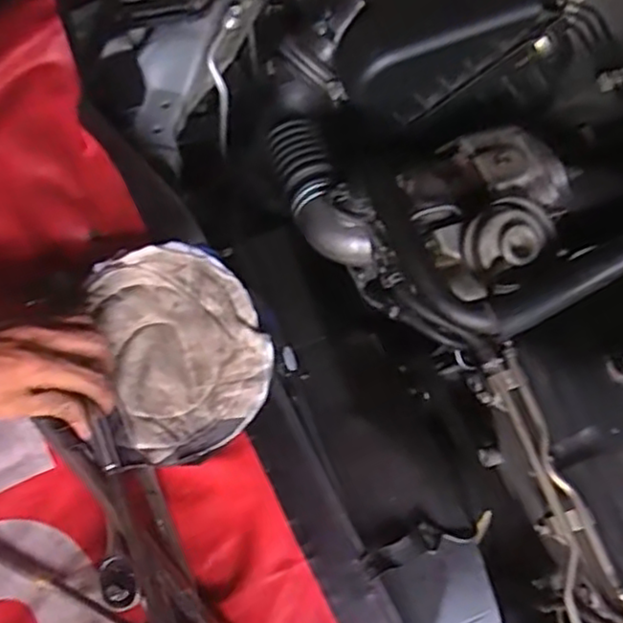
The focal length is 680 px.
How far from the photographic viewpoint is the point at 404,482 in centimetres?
52.9

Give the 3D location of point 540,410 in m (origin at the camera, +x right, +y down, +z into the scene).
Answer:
(0.192, 0.084, 0.563)

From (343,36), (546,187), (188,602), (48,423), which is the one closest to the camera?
(188,602)

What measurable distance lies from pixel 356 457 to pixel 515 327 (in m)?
0.170

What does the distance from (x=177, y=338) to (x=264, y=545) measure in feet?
0.595

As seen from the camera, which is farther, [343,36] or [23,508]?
[343,36]

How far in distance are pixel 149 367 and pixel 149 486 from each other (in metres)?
0.097

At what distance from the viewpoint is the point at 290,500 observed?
0.511 metres

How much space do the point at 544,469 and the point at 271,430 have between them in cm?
22.6

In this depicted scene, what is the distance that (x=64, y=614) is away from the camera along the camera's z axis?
1.588 feet

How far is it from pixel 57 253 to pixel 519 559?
55.9 centimetres

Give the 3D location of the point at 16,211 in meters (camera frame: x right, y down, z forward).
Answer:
(-0.262, -0.087, 0.618)

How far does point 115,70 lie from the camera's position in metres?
0.666

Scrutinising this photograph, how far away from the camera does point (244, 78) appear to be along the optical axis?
877 mm

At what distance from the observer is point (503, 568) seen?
0.714 meters

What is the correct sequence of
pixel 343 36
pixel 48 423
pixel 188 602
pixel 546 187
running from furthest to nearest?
pixel 343 36 > pixel 546 187 > pixel 48 423 > pixel 188 602

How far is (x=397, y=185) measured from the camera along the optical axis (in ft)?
2.257

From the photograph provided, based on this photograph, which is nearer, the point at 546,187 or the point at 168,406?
the point at 168,406

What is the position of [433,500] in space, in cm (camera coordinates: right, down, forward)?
(9.7, 15.0, 52.5)

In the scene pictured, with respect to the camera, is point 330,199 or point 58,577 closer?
point 58,577

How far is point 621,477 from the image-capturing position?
512 mm

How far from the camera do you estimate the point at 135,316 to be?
0.565m

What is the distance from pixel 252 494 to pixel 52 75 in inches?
16.99
